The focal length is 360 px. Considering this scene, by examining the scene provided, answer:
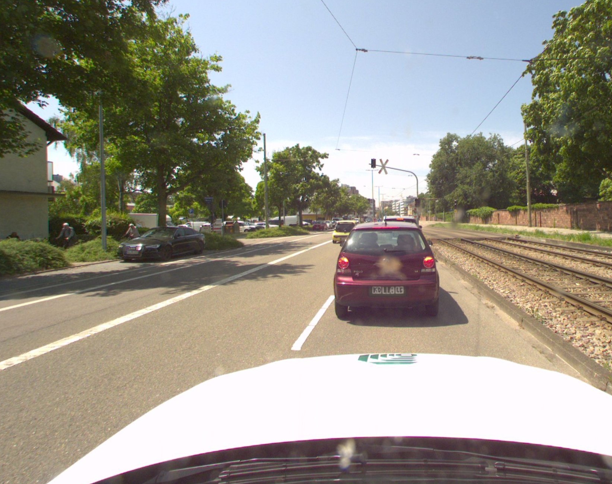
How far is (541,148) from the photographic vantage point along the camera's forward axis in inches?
932

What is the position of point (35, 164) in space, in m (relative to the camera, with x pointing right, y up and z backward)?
(-14.27, 4.30, -23.16)

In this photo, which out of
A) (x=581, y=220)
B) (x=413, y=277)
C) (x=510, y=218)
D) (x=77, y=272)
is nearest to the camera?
(x=413, y=277)

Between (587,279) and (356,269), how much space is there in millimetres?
6170

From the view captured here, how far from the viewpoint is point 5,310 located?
826 centimetres

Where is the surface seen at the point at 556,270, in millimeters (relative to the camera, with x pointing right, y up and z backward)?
(6967, -837, -8981)

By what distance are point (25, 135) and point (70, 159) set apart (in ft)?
61.5

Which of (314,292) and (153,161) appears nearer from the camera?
(314,292)

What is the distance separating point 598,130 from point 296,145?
38212 millimetres

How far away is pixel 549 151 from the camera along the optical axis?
23031mm

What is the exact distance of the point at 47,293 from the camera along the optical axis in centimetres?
1009

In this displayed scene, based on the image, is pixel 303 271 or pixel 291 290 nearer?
pixel 291 290

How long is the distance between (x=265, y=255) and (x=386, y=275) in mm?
11989

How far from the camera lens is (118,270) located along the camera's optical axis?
14.9 m

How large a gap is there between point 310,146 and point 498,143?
38707 mm

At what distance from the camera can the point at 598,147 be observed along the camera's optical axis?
1754 centimetres

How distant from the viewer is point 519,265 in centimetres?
1022

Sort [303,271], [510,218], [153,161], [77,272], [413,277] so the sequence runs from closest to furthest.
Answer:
1. [413,277]
2. [303,271]
3. [77,272]
4. [153,161]
5. [510,218]

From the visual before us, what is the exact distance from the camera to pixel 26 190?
22786mm

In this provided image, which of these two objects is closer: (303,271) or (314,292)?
(314,292)

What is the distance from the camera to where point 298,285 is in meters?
8.63

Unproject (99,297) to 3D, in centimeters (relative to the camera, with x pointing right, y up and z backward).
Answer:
(-416, -110, -883)

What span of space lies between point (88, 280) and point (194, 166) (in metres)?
11.4
